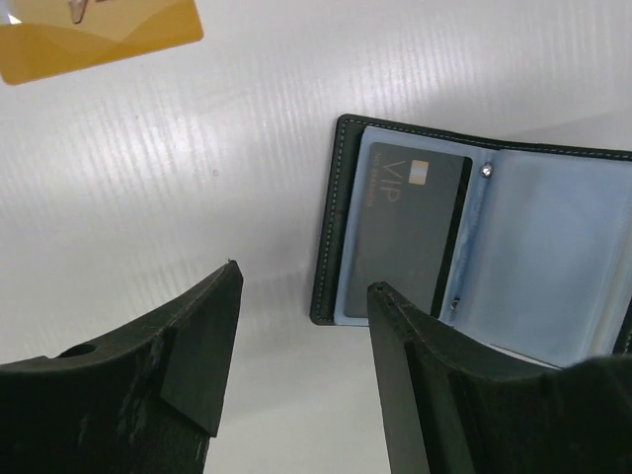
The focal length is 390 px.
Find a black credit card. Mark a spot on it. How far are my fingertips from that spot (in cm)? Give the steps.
Where the fingertips would meet: at (302, 290), depth ~ 14.9 cm
Black credit card: at (416, 188), depth ~ 18.4 cm
Forward = object depth - fingertip depth = 18.4 - 14.9 = 3.5 cm
Right of the fingertips ~ 5.3 cm
Down from the fingertips ~ -4.4 cm
Total distance = sqrt(forward**2 + right**2 + down**2) = sqrt(3.5**2 + 5.3**2 + (-4.4)**2) = 7.7 cm
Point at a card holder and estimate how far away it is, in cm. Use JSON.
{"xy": [525, 266], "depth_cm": 18.2}
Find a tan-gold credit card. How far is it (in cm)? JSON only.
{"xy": [49, 37], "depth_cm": 16.0}
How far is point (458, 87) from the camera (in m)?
0.186
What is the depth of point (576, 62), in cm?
19.1
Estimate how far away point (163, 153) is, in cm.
17.5
